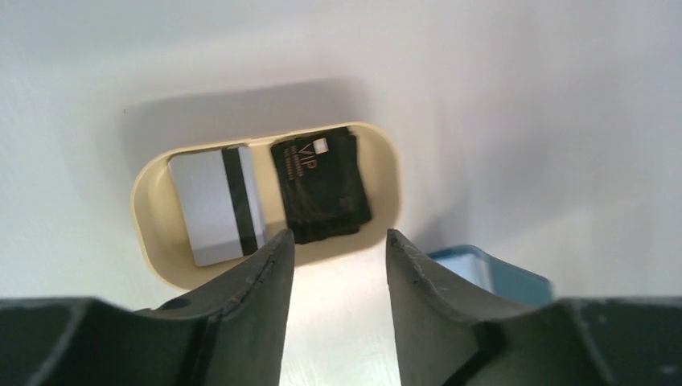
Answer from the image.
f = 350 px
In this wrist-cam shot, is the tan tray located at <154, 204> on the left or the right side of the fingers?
left
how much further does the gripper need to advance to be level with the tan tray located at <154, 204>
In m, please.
0.07
